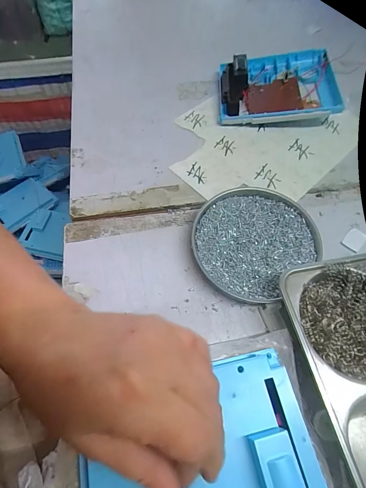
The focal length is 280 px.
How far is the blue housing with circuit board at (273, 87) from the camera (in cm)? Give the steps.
Opposite edges: (219, 92), (338, 85)
Physical size ≈ 17.8 cm
Apparent size = √((338 − 219)² + (92 − 85)²) = 119 px
Distance from the camera = focal length × physical size / apparent size = 280 × 17.8 / 119 = 41.9 cm
